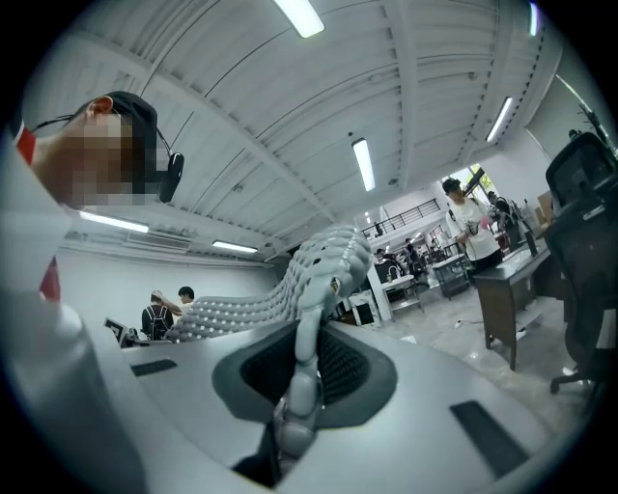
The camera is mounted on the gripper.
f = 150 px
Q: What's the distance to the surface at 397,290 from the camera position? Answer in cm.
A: About 353.5cm.
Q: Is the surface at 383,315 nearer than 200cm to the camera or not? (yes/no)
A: No.
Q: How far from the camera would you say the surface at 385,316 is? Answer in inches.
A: About 119.1in.
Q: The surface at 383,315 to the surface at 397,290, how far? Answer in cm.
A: About 90.3cm.
